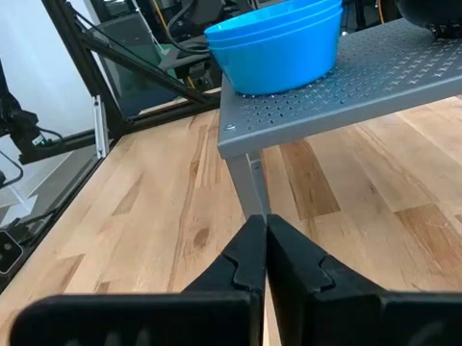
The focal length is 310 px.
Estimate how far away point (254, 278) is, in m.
0.062
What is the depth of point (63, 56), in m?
2.650
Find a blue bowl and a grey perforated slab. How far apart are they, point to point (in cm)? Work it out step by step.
Blue bowl: pixel (271, 65), depth ~ 24.7 cm
Grey perforated slab: pixel (399, 70), depth ~ 23.4 cm
Gap across the image ~ 9.5 cm
Depth gap = 24.7 - 23.4 = 1.3 cm
Total distance = sqrt(gap across the image**2 + depth gap**2) = sqrt(9.5**2 + 1.3**2) = 9.6 cm
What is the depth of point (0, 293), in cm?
36.9
